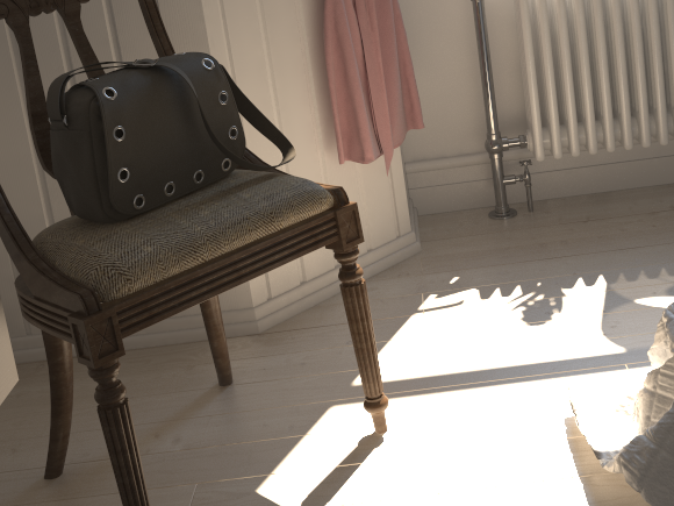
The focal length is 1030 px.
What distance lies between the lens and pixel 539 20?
2.58 meters

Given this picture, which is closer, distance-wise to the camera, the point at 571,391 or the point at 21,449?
the point at 571,391

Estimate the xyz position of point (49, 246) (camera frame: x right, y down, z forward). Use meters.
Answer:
(-0.44, -0.01, 1.63)

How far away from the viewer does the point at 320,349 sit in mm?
2241

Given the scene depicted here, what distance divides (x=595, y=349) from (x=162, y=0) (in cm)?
113

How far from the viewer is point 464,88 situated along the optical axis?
2.81 metres

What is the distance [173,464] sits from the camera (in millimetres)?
1909

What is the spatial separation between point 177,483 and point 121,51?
35.0 inches

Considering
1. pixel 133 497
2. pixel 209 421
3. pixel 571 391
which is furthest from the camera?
pixel 209 421

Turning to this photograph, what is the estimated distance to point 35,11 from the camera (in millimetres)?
1820

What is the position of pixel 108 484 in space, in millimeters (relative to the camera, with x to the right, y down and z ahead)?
(-390, 389, 1884)

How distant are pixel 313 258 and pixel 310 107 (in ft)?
1.17

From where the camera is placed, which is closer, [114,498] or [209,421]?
[114,498]

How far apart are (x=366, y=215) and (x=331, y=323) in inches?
13.0

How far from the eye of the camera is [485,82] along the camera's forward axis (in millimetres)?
2694

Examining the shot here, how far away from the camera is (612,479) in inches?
65.1

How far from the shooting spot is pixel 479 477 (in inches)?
67.7

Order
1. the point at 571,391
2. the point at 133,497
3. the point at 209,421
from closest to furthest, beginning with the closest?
the point at 133,497 → the point at 571,391 → the point at 209,421

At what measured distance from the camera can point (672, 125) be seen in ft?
8.84

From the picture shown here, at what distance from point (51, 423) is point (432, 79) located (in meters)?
1.42

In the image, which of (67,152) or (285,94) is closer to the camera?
(67,152)

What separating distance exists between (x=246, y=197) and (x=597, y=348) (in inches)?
31.5

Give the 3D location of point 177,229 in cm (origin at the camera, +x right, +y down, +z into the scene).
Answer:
(-24, -4, 159)
